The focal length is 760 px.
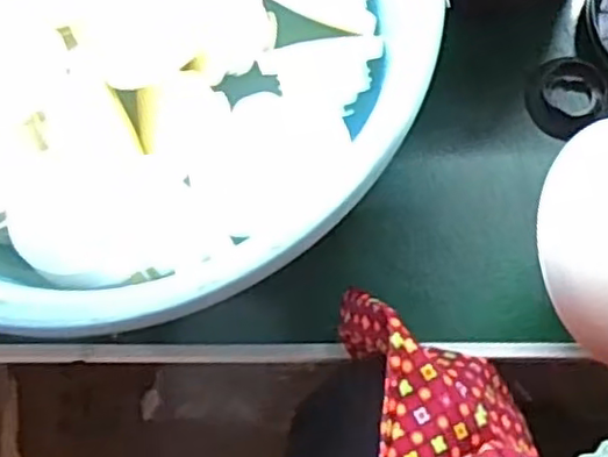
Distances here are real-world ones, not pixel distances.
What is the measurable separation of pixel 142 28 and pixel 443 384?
0.947ft

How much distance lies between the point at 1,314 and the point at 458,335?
260 millimetres

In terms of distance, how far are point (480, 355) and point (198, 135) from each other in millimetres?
226

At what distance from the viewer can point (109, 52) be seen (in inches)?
18.96

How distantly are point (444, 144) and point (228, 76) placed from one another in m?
0.155

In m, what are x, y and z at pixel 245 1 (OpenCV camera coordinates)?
(-0.038, -0.153, 0.506)

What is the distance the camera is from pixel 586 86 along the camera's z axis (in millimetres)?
505

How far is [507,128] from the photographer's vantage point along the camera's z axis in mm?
513

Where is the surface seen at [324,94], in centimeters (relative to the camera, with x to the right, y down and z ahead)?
(1.5, -9.0, 50.0)

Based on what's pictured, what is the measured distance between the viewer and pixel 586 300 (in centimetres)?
38.7

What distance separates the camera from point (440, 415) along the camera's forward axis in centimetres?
39.6

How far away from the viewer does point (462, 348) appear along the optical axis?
0.470 meters

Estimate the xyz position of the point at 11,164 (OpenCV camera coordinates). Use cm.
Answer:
(-16.9, -3.9, 46.1)

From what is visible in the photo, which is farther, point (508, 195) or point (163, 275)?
point (508, 195)

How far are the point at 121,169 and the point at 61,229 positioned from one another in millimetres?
60

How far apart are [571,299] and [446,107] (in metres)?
0.182

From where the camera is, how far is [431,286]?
0.486 meters

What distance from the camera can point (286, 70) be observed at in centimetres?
50.1

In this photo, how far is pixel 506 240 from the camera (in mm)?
488

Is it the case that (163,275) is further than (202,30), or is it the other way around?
(202,30)
